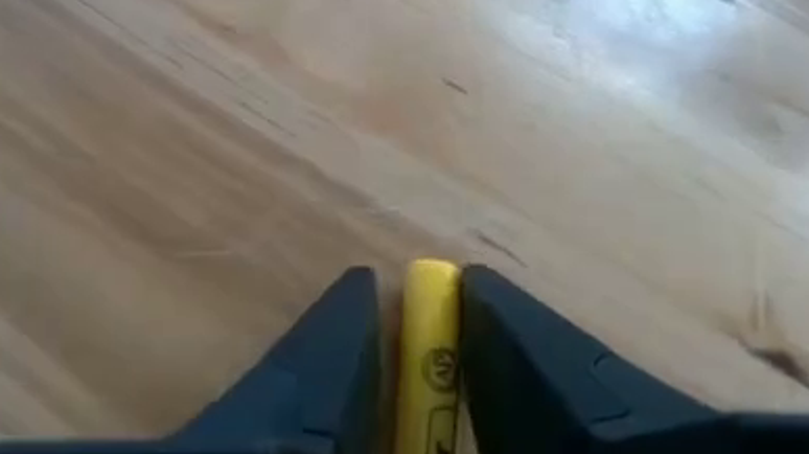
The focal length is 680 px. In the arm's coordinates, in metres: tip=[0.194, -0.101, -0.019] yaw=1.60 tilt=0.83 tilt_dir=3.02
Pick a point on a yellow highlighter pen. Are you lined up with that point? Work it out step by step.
Yellow highlighter pen: pixel (419, 409)
Spot straight below the gripper: (415, 294)
Gap right in the image ≈ -0.002 m
Gap up in the image ≈ -0.019 m
Image right, in the arm's axes = (cos(yaw), sin(yaw)) = (cos(1.60), sin(1.60)) = (-0.029, 1.000)
Image up, in the arm's axes = (-sin(yaw), cos(yaw)) = (-1.000, -0.029)
Move = gap right * image right + gap up * image up = -0.002 * (-0.029, 1.000) + (-0.019) * (-1.000, -0.029) = (0.019, -0.001) m
New position = tip + move = (0.194, -0.101) + (0.019, -0.001) = (0.213, -0.102) m
Distance to move = sqrt(0.019^2 + (-0.001)^2) = 0.019 m
Lined up (within 0.02 m)? 0.019 < 0.02, so yes
